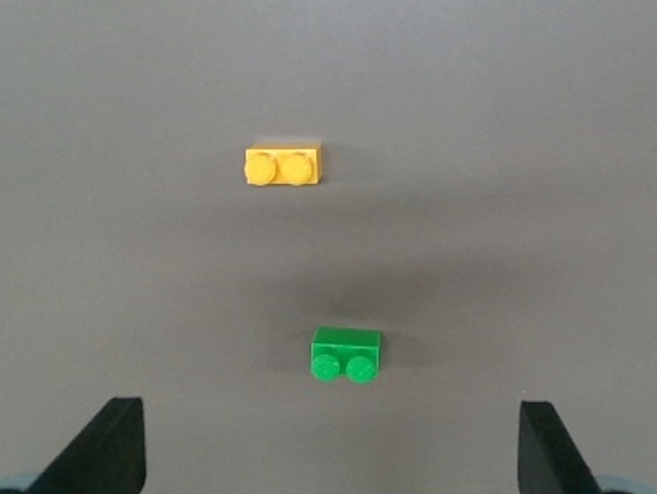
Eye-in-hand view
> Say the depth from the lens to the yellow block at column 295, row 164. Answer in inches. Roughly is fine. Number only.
22
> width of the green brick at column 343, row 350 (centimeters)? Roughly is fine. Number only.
4
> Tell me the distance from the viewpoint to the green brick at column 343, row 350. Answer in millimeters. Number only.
584
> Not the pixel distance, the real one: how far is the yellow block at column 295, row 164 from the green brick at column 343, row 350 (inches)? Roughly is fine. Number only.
7
